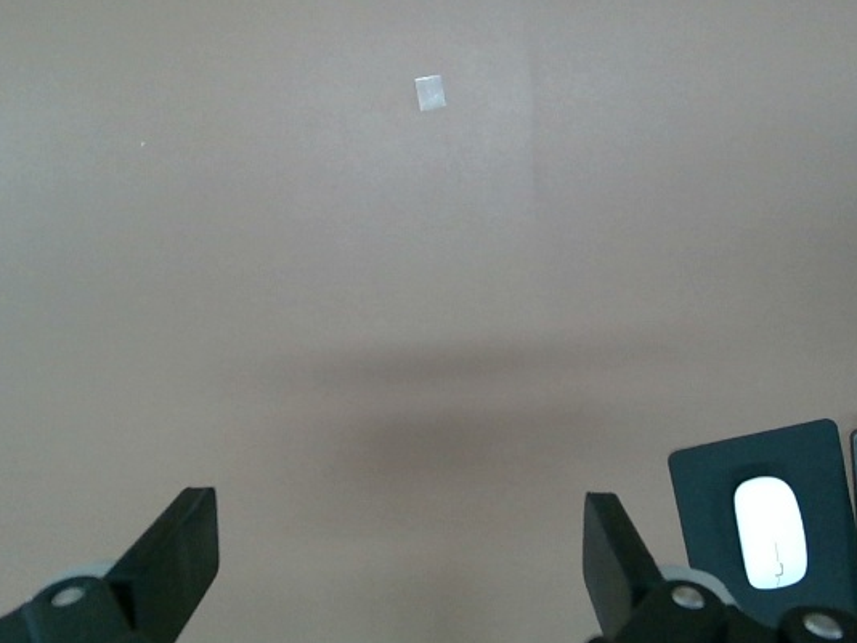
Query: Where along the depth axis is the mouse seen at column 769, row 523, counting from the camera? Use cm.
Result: ~58.2 cm
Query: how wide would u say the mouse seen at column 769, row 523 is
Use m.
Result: ~0.057 m
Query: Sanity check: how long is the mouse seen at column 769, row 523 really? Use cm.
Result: ~11.1 cm
